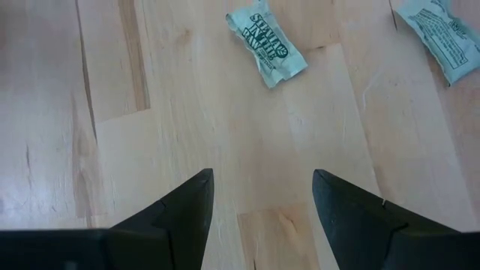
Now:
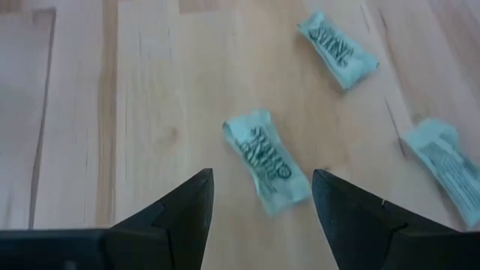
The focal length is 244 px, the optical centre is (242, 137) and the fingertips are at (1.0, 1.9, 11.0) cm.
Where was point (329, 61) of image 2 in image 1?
out of view
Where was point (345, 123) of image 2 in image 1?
[340, 3]
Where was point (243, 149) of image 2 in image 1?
[244, 35]
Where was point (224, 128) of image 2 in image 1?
[227, 19]
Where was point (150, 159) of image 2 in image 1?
[170, 55]
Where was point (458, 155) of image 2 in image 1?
[447, 16]
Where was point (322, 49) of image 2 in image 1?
out of view
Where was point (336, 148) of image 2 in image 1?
[330, 27]
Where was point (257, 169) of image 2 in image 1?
[258, 50]
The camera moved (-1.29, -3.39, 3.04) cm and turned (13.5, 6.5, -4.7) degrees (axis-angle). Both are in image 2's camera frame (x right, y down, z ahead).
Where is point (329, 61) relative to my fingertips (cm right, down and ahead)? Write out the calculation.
In image 1: out of view, so can't triangulate
Estimated depth: about 15.0 cm
Right of the camera = (x - centre x) * depth / focal length = (329 - 242) * 15.0 / 244 = 5.3 cm
Down from the camera = (y - centre y) * depth / focal length = (61 - 137) * 15.0 / 244 = -4.7 cm
Offset = (right, down, depth) - fingertips = (5.3, -4.7, 15.0) - (1.0, 1.9, 11.0) = (4.3, -6.6, 4.0) cm
If I closed now, would that point be between the fingertips? no
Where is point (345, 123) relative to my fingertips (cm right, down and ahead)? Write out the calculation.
In image 1: (340, 3)
Lens distortion: small
With the camera's turn undone = (340, 3) rotated by (-13.5, -6.5, 4.7) degrees = (309, 80)
Parallax in y = 80 - 123 = -43 px
Pixels from centre = 80 - 137 = -57 px
Depth = (focal length * move down - pixels from centre * move ahead) / parallax = (244 * (-3.39) - (-57) * 3.04) / (-43) = (-827.16 - (-173.28)) / (-43) = -653.88 / (-43) = 15.2 cm
Right of the camera = (x - centre x) * depth / focal length = (345 - 242) * 15.2 / 244 = 6.4 cm
Down from the camera = (y - centre y) * depth / focal length = (123 - 137) * 15.2 / 244 = -0.9 cm
Offset = (right, down, depth) - fingertips = (6.4, -0.9, 15.2) - (1.0, 1.9, 11.0) = (5.4, -2.8, 4.2) cm
If I closed now, would that point be between the fingertips? no
